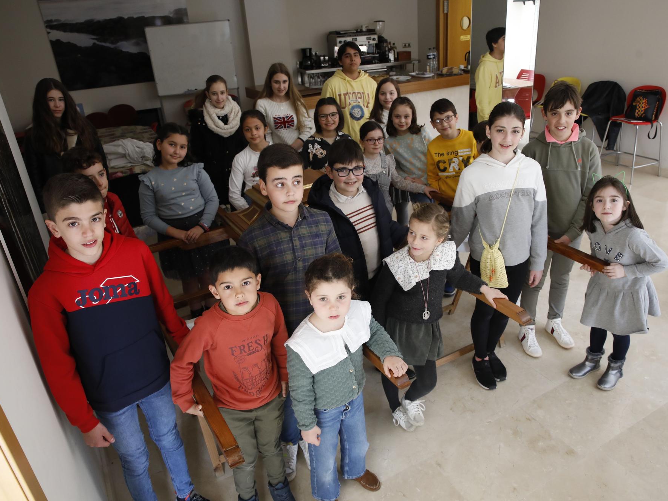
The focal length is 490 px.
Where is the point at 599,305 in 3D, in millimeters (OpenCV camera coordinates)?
(1236, 258, 2264)

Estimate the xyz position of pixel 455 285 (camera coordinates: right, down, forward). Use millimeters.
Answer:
(485, 138, 1957)

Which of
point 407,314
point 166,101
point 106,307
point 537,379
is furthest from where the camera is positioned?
point 166,101

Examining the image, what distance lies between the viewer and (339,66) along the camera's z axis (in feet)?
23.3

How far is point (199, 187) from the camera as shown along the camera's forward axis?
2676mm

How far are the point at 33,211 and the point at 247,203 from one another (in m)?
1.08

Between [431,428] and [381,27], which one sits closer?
[431,428]

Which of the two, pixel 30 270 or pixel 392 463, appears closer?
pixel 30 270

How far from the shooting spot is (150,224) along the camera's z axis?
256 cm

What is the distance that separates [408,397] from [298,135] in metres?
2.12

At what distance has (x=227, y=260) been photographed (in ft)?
5.05

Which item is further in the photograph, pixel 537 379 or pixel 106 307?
pixel 537 379

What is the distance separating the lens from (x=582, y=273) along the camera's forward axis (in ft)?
11.3

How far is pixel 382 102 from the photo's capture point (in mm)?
3295

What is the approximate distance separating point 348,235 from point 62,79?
6.04 m

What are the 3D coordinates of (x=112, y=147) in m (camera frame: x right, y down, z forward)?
(-2.24, -1.05, 5.03)

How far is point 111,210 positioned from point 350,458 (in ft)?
4.71

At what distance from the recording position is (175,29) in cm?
651

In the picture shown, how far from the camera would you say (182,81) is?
6765mm

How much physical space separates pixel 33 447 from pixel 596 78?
21.2 feet

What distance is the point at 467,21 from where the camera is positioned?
7.04 metres

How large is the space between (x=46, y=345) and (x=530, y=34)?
4.48 m

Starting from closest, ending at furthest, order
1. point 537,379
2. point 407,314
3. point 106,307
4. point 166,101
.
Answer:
1. point 106,307
2. point 407,314
3. point 537,379
4. point 166,101
